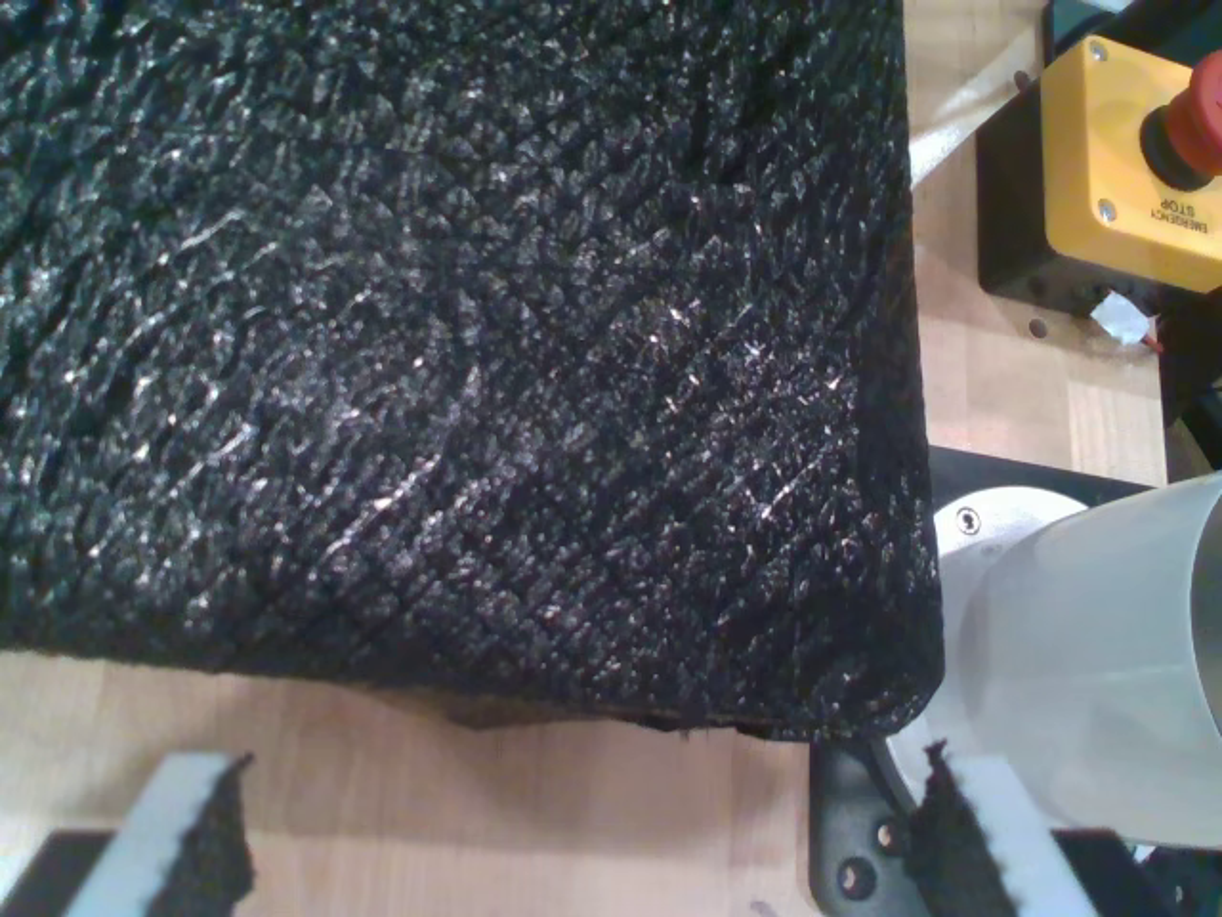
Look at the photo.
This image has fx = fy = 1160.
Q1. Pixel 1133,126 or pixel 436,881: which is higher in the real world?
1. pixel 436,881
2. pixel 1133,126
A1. 2

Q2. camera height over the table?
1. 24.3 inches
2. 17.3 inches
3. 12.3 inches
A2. 3

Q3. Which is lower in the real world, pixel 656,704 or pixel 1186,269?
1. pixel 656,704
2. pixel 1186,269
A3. 2

